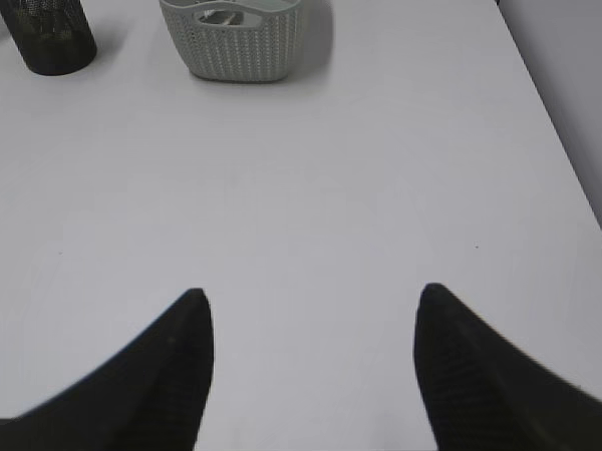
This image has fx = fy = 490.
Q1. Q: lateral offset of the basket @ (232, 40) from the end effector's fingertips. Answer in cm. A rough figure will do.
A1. Left 7 cm.

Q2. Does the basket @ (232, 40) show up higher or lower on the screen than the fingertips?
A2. Higher.

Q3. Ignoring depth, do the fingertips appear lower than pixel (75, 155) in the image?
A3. Yes.

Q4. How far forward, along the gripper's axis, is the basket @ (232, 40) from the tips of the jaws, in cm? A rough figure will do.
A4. 41 cm.

